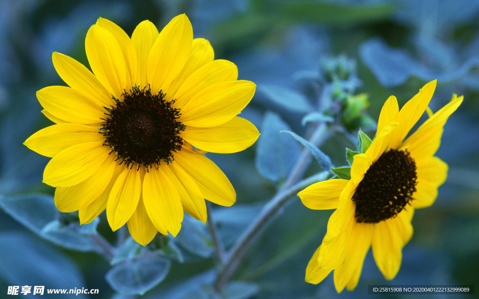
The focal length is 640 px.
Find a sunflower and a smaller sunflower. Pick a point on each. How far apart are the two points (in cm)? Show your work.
Sunflower: pixel (142, 127), depth ≈ 18.5 cm
Smaller sunflower: pixel (380, 192), depth ≈ 18.0 cm
Gap across the image ≈ 7.0 cm
Depth gap = 18.5 − 18.0 = 0.5 cm
Total distance = √(gap across the image² + depth gap²) = √(7.0² + 0.5²) = 7.0 cm
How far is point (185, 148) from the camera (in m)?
0.182
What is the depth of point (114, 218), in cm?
16.8
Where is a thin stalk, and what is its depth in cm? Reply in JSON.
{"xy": [268, 211], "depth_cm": 19.6}
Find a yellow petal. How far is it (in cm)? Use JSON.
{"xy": [170, 53], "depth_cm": 17.2}
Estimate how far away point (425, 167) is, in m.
0.196
